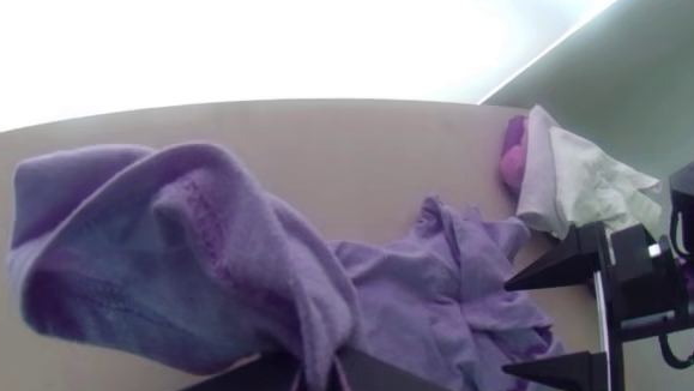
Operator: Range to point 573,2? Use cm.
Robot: 79.4 cm
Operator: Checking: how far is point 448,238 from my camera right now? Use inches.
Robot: 16.0 in
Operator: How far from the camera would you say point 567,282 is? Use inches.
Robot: 13.0 in
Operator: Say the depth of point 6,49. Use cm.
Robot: 38.5 cm
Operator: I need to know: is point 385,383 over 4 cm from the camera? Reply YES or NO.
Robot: YES
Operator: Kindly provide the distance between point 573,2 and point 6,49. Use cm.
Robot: 108.7 cm
